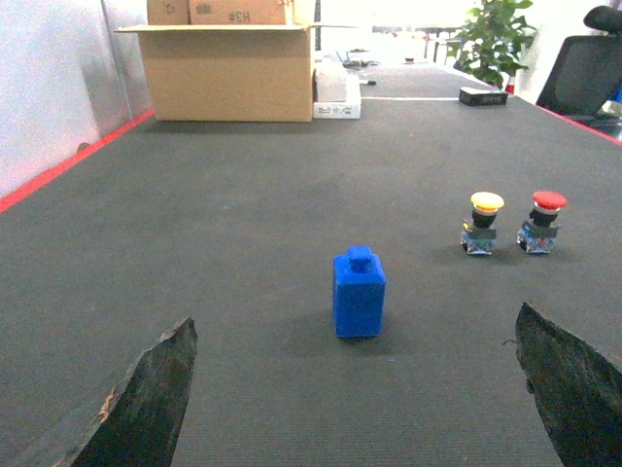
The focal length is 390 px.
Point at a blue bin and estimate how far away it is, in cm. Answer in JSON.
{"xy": [360, 282], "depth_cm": 36.0}
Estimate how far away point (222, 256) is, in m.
0.528
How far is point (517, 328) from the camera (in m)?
0.100
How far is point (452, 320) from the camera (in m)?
0.419
